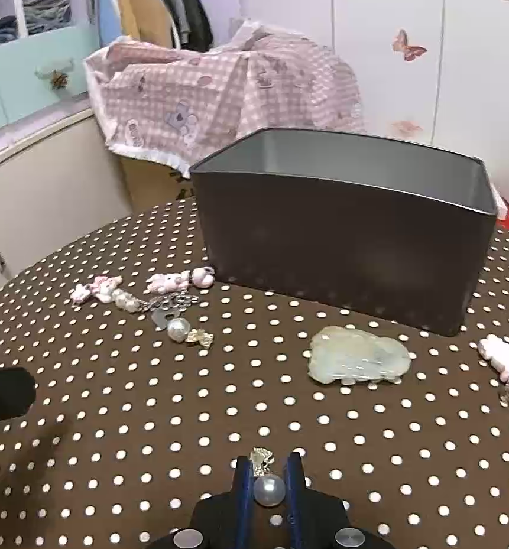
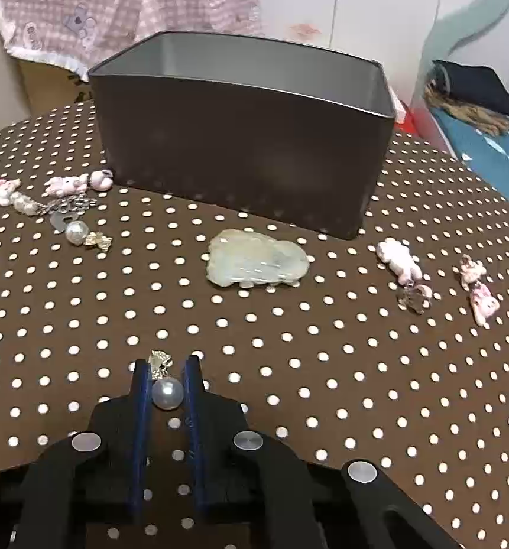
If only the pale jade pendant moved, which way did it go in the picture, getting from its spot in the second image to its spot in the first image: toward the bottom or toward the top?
toward the bottom
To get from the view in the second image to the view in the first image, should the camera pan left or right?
left
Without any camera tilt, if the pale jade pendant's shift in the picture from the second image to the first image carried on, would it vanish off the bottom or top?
bottom
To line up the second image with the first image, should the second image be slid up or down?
down
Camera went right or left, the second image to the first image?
left
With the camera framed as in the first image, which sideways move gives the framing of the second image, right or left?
right
